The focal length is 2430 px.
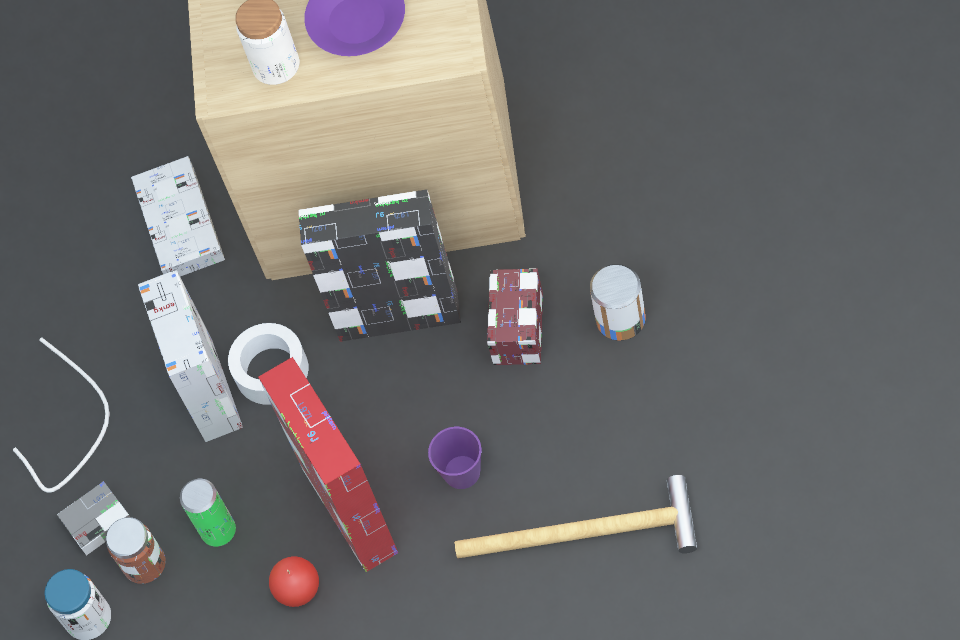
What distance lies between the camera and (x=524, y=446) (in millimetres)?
3550

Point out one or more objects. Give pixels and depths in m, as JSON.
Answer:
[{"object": "jar", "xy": [135, 550], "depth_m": 3.435}]

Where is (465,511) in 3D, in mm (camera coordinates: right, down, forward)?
(-21, 277, 3515)

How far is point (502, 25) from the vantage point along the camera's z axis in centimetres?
389.6

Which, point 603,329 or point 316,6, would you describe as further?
point 603,329

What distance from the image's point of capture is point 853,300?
3.589 m

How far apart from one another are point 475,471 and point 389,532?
0.517ft

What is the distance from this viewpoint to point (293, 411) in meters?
3.269

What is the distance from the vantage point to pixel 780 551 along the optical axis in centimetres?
342.4

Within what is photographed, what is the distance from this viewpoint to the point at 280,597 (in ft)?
11.288

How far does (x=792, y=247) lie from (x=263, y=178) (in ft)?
2.628

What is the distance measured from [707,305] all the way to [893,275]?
0.278 meters

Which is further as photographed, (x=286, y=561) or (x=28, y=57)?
(x=28, y=57)

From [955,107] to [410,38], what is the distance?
0.906 meters

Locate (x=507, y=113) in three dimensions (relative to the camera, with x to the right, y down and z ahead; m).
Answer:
(0.043, -0.321, 3.780)

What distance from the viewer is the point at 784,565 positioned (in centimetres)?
341.4

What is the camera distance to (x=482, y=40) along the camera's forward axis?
3326mm

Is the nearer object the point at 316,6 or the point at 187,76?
the point at 316,6
